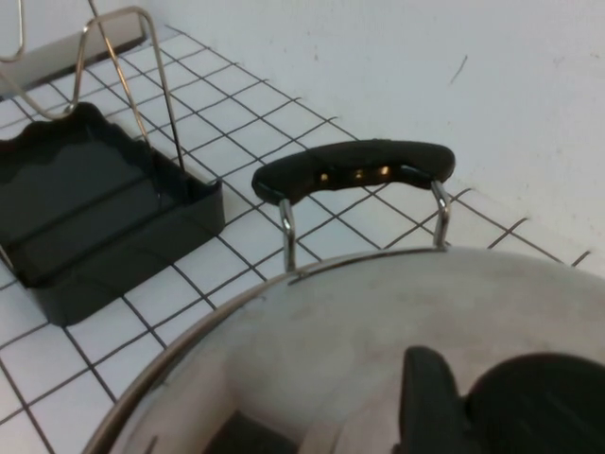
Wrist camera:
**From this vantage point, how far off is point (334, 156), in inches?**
9 in.

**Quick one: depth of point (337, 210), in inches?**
18 in.

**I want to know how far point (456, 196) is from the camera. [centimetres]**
47 cm.

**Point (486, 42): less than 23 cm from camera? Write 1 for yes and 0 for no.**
0

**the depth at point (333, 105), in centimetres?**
55 cm.

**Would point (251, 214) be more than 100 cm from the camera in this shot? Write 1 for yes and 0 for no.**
0

